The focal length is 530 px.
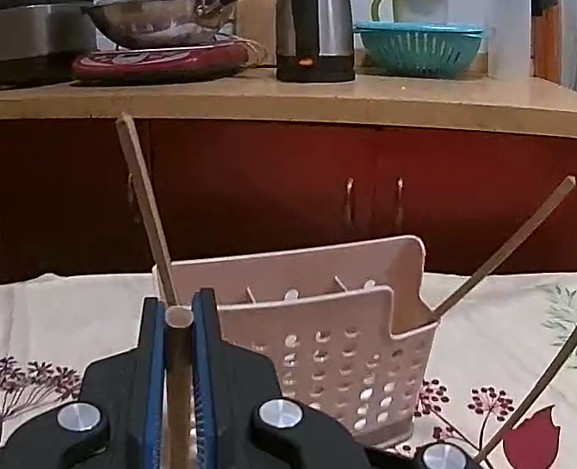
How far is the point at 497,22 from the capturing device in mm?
986

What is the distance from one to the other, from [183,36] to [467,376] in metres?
0.823

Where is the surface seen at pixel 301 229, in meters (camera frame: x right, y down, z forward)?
(0.021, -0.008, 0.824)

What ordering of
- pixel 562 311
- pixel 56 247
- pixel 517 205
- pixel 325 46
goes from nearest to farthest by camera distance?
pixel 562 311
pixel 517 205
pixel 325 46
pixel 56 247

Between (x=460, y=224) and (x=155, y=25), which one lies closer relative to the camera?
(x=460, y=224)

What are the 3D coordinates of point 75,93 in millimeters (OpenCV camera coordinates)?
(-373, -249, 855)

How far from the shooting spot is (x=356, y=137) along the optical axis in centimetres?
75.9

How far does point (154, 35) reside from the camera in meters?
0.957

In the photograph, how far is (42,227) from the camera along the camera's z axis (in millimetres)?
931

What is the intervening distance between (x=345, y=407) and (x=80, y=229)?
722mm

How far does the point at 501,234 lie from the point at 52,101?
0.784 meters

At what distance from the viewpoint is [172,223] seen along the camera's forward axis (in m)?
0.870

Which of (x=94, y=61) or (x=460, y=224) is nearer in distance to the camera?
(x=460, y=224)

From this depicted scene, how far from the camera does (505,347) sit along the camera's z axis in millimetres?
495

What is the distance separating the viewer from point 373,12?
1018 millimetres

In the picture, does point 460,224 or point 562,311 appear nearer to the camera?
point 562,311

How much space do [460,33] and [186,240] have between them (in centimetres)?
64.1

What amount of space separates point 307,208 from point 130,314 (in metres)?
0.346

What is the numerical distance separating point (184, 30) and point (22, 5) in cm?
35.2

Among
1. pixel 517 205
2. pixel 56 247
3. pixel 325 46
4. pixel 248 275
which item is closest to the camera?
pixel 248 275

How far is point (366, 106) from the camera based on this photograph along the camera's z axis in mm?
736

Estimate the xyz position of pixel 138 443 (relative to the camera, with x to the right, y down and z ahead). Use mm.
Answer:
(-21, 32, 74)

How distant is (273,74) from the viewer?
1.032 m
